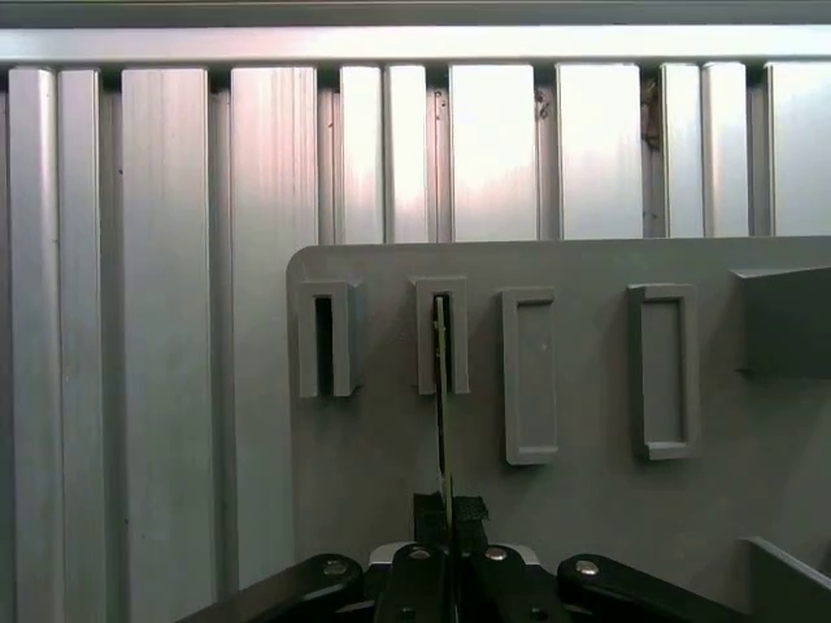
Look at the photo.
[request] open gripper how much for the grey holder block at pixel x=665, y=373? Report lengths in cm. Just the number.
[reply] 2.1
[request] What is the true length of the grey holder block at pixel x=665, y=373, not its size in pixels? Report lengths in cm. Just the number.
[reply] 5.7
